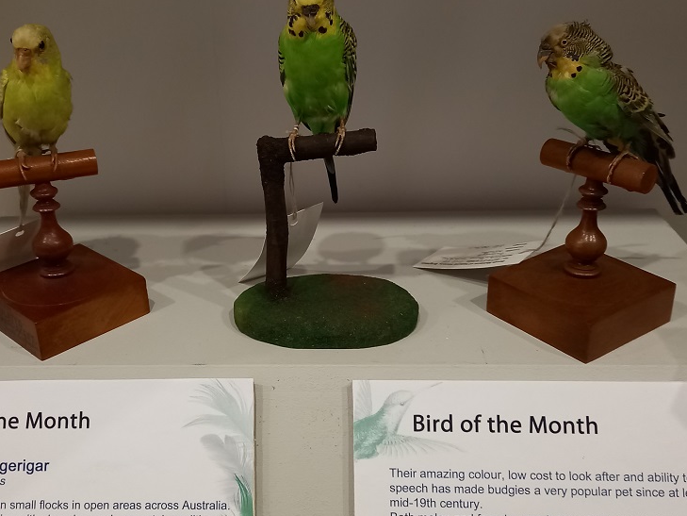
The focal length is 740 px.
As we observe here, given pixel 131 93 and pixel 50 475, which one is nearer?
pixel 50 475

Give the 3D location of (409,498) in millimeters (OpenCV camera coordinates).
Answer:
(60, 220, 690)

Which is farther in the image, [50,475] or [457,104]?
[457,104]

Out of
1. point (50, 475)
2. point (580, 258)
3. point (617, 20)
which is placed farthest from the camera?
point (617, 20)

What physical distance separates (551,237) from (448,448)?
0.41 m

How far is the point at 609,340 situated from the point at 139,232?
63cm

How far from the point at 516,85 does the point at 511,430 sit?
514 millimetres

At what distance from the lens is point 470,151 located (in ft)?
3.51

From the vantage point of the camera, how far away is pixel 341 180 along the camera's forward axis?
109 cm

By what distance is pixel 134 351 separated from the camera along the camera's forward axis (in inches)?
29.8

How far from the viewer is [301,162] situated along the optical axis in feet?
3.55

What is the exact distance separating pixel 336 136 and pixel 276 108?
288mm

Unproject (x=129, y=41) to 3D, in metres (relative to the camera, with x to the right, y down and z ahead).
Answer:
(-0.29, -0.29, 0.97)

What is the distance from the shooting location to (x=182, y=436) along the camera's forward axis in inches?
27.5

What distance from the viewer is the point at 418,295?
34.8 inches

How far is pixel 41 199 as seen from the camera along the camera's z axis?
77 centimetres

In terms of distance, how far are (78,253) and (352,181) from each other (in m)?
0.41

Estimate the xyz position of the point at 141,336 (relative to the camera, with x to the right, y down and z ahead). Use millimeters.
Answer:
(-217, 84, 788)

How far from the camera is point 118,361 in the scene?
2.42 ft

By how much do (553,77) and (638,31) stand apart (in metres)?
0.34

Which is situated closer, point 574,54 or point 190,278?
point 574,54

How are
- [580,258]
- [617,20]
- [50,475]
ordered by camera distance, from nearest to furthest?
[50,475] → [580,258] → [617,20]

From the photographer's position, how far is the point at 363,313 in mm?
788
